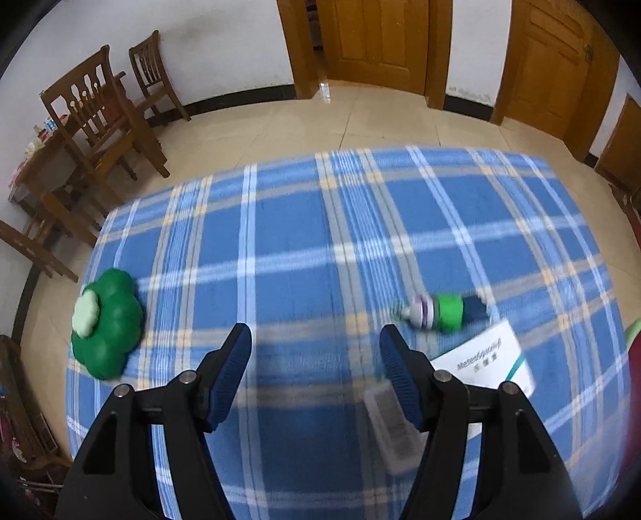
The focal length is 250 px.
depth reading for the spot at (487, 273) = 0.136 meters
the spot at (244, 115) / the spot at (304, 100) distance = 0.433 meters
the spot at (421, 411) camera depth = 0.060 meters
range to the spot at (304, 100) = 1.423 meters
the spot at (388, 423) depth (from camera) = 0.105 meters
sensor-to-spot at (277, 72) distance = 1.262 meters
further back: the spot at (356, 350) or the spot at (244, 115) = the spot at (244, 115)
